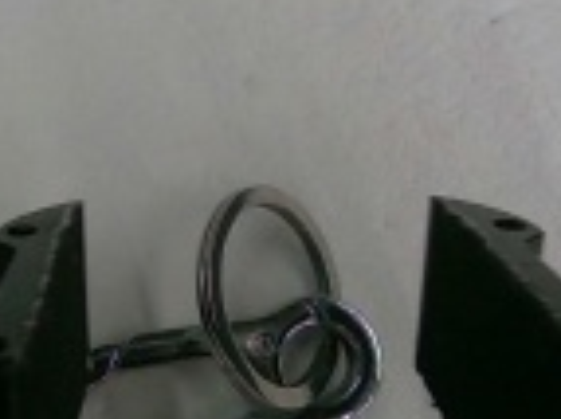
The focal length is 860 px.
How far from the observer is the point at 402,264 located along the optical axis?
13.2 centimetres

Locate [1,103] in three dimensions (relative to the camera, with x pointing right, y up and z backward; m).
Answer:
(-0.042, 0.016, -0.124)

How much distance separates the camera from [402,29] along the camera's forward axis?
0.462 feet

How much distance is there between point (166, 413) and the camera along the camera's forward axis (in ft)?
0.393

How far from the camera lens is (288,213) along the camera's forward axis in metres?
0.128

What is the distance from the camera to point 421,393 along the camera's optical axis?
12.8 centimetres

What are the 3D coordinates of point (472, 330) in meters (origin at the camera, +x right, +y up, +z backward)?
(0.020, -0.013, -0.093)

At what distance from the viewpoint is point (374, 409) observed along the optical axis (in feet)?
0.413

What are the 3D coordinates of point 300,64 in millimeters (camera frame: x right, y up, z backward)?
(3, 23, -136)

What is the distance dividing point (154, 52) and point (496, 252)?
65mm

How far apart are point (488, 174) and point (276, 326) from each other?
0.042 meters

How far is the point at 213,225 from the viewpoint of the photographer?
0.410 ft

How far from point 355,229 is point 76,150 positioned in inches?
1.71

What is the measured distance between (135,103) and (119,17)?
0.014 meters

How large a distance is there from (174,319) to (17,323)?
0.052 metres

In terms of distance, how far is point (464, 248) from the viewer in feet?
0.311

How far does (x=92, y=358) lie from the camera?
0.386 ft
